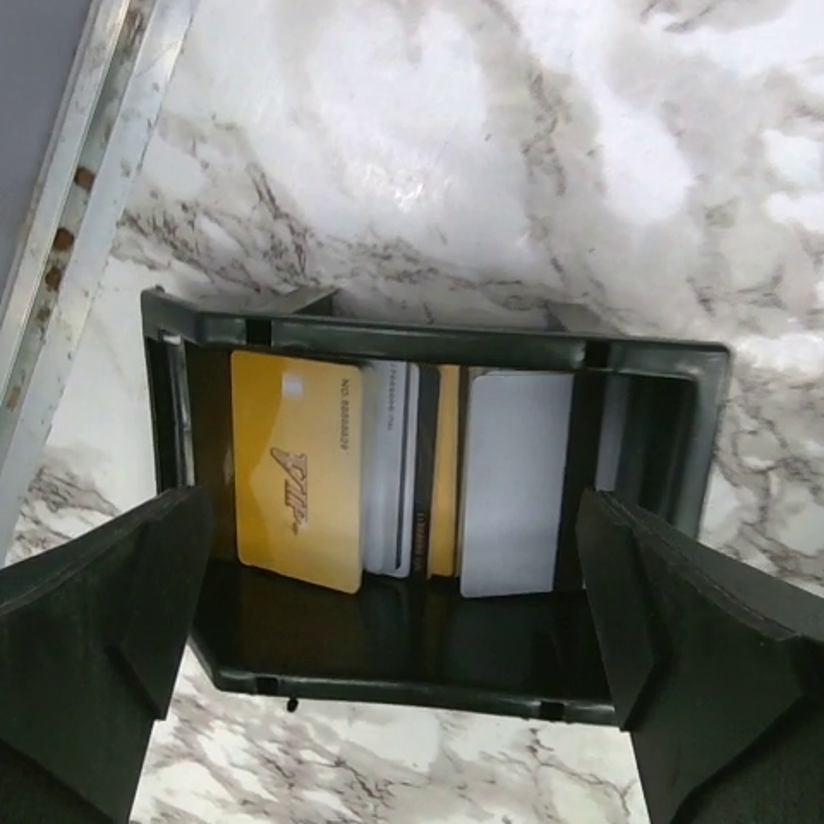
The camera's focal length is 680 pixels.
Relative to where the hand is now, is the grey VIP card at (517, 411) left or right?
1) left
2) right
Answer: 2
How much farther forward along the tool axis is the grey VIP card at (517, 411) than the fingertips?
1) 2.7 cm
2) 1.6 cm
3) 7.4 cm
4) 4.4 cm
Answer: 3
